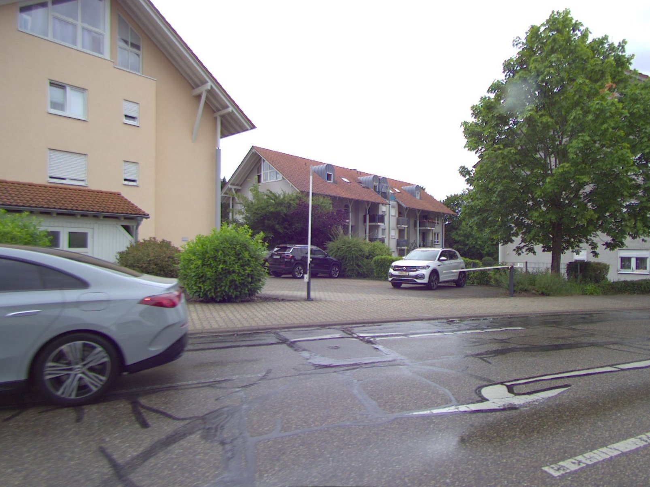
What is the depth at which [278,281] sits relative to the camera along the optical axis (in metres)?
15.6

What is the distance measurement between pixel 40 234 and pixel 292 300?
693cm

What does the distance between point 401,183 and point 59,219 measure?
170 ft

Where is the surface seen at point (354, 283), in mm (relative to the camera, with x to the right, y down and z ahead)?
(1125, 1482, 15202)

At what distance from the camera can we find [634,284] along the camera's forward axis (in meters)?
15.0

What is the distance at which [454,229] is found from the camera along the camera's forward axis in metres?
64.5

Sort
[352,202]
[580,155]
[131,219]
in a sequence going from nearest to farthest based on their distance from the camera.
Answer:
[580,155]
[131,219]
[352,202]

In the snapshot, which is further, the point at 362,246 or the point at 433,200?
the point at 433,200

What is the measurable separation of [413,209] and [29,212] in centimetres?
5233

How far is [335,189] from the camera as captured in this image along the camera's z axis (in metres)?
42.1

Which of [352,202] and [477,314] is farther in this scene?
[352,202]

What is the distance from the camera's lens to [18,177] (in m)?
16.1

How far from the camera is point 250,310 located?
8.59m

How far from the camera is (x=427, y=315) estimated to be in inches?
350

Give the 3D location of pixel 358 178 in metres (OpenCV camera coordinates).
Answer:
(4.23, -7.97, 50.84)

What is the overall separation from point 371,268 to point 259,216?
8182 mm

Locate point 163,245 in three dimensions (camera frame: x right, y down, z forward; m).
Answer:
(-5.24, 0.06, 13.11)

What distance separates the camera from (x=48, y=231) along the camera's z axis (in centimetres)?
1083

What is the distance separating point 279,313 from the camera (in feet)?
27.3

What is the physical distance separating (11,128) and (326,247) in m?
15.1

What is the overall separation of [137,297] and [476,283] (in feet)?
49.1

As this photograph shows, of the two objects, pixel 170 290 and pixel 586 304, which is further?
pixel 586 304

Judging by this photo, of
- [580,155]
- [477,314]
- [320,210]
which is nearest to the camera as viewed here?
[477,314]
